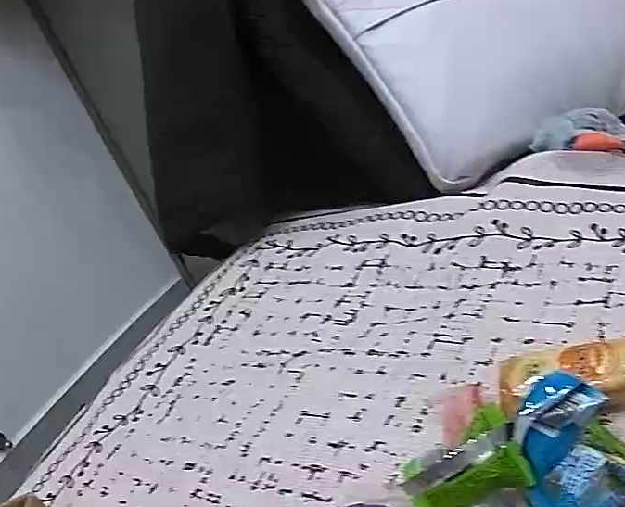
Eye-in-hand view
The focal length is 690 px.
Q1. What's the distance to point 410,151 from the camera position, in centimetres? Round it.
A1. 60 centimetres

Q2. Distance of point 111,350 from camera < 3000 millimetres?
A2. Yes

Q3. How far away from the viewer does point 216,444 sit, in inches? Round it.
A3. 17 inches

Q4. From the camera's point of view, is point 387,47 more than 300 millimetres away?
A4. Yes

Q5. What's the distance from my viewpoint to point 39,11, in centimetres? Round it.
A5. 148 centimetres

